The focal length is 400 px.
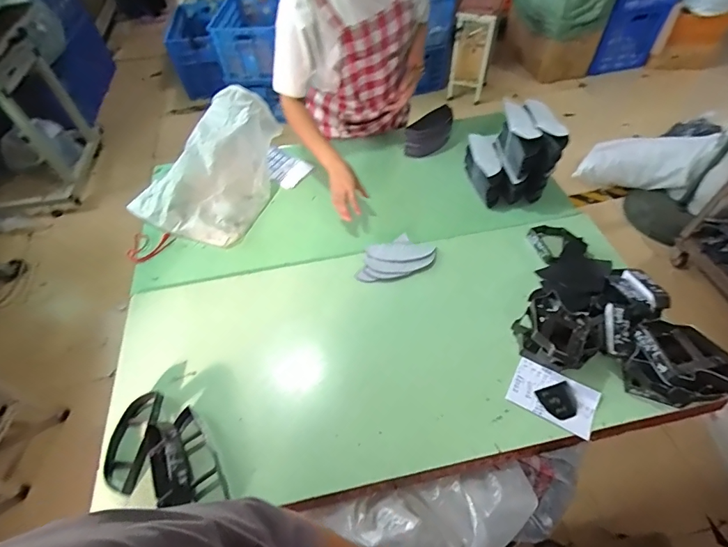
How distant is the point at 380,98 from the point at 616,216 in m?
1.401

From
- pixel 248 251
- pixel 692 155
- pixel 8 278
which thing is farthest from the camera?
pixel 692 155

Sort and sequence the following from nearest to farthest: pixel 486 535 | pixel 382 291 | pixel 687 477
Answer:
pixel 486 535 → pixel 382 291 → pixel 687 477

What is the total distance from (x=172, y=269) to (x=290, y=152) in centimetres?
56.6

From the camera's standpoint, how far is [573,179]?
7.290ft

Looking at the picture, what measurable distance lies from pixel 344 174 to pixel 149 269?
548mm

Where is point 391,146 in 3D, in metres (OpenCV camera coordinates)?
(0.089, -0.406, 1.266)

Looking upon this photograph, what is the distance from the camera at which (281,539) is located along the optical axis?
304mm

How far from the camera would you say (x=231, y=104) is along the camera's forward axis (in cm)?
106.9

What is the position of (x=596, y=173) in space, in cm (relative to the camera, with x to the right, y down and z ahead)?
(126.2, -54.0, 214.0)

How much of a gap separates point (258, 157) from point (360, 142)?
37.1 cm

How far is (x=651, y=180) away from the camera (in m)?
1.959

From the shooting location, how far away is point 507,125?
1038 millimetres

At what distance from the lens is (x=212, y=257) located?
103.3 cm

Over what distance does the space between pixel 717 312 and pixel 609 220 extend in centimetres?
58.4

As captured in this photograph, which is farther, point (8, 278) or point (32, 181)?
point (32, 181)

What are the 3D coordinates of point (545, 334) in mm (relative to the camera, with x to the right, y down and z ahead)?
(353, 118, 769)

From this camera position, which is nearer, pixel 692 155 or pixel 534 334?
pixel 534 334

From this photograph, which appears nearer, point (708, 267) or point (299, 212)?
point (299, 212)

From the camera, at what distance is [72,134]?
2221 millimetres

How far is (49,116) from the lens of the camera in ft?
6.450

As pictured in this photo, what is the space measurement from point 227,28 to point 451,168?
6.282ft

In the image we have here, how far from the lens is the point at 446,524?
2.305ft
